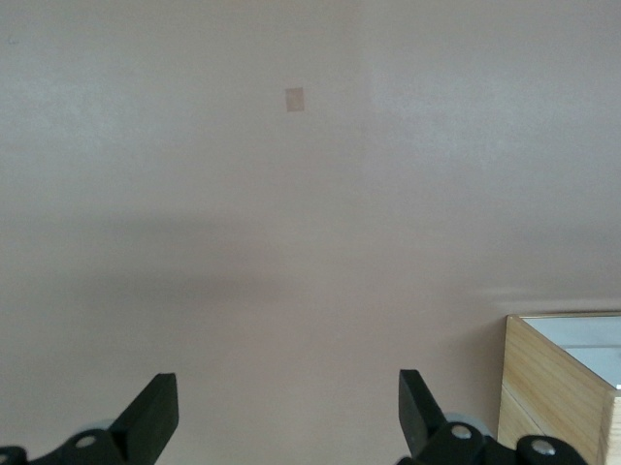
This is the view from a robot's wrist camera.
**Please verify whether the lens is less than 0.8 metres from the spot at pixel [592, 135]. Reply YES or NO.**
YES

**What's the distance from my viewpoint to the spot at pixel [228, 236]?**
around 0.538 metres

